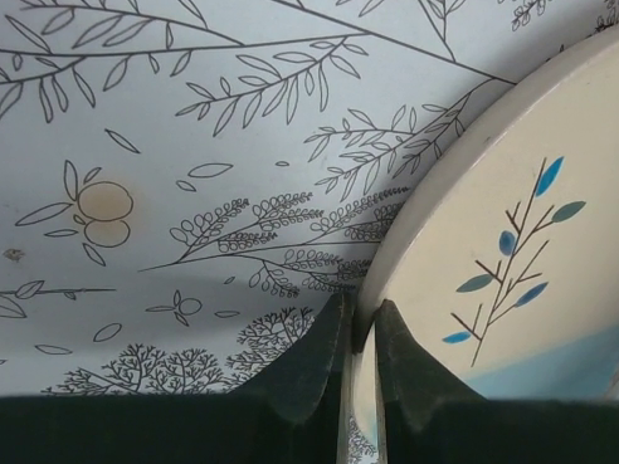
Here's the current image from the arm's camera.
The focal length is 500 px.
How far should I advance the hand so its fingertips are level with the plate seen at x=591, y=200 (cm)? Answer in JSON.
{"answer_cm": 4.9}
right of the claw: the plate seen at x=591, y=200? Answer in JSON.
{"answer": true}
